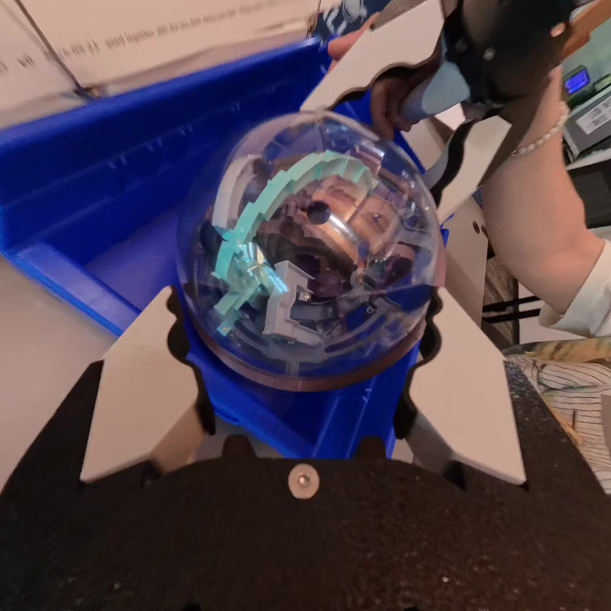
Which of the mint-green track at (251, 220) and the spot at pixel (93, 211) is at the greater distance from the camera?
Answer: The spot at pixel (93, 211)
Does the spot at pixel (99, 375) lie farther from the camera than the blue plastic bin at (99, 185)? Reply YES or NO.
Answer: NO
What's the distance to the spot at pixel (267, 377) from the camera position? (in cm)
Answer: 13.4 centimeters
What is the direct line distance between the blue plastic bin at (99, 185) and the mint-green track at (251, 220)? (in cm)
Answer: 8.1 centimeters
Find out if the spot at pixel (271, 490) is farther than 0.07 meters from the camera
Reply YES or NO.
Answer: NO
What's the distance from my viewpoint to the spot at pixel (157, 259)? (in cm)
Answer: 19.2 centimeters
